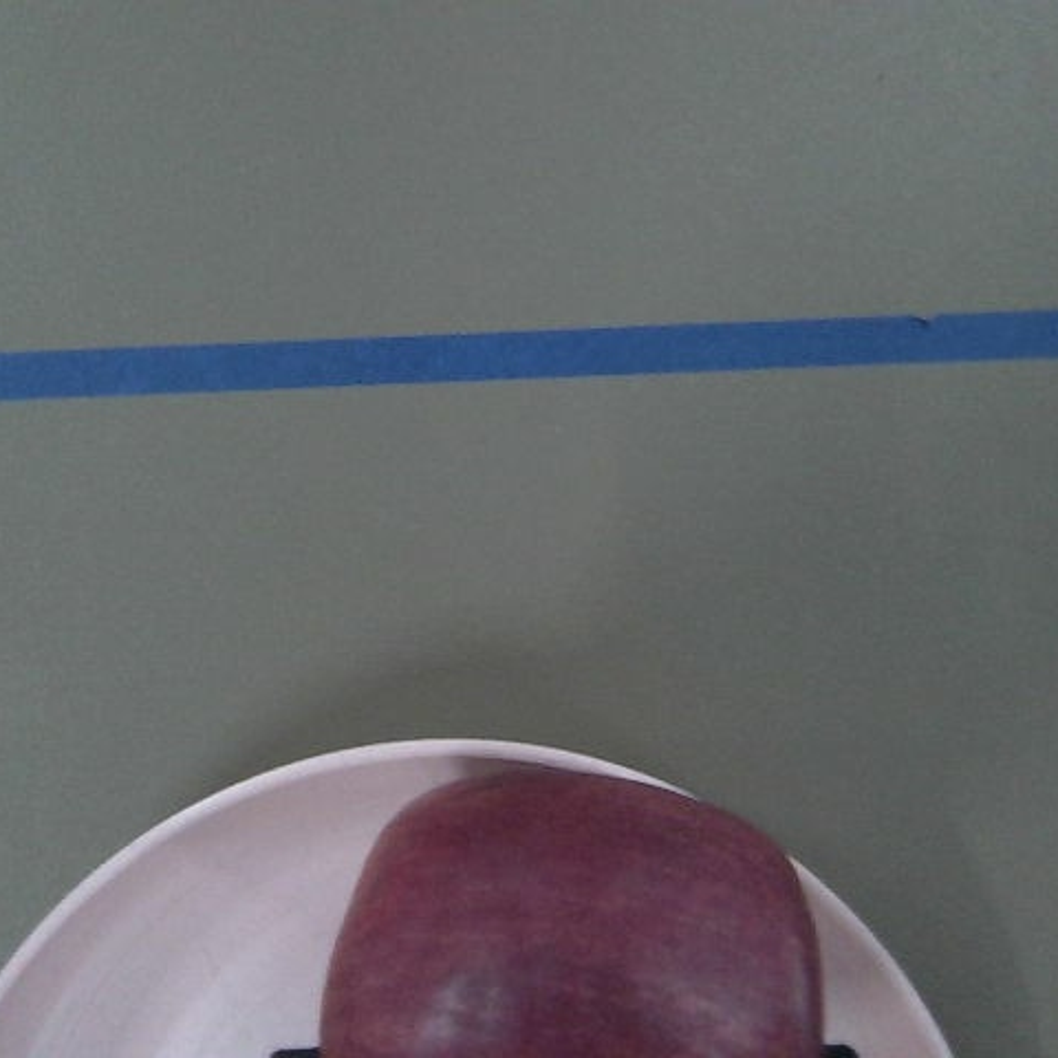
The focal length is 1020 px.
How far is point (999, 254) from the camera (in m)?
0.22
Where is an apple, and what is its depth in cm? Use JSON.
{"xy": [545, 913], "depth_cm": 15.4}
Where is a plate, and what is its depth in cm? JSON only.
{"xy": [188, 948], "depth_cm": 20.4}
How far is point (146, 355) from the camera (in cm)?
21.9
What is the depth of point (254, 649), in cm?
21.8
